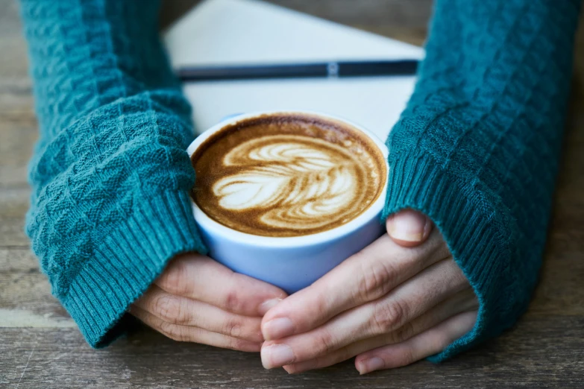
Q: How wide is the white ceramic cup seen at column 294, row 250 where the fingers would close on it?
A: That'd be about 7.8 cm.
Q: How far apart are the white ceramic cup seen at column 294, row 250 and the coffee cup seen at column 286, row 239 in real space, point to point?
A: They're about 0.6 cm apart.
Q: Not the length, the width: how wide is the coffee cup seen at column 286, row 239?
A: About 8.6 cm, judging by the image.
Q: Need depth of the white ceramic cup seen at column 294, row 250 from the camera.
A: Estimated at 35.1 cm.
